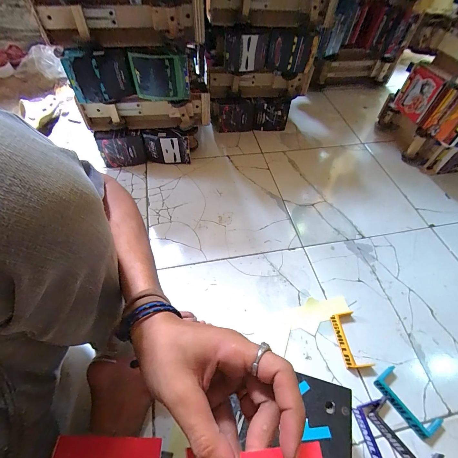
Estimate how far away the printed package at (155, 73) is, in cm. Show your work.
Opposite edges: (132, 75), (189, 75)
Real size ≈ 14.2 cm
Size in the image = 189 - 132 = 57 px
Focal length ≈ 250 px
Depth = focal length × real size / size in the image = 250 × 14.2 / 57 = 62.3 cm
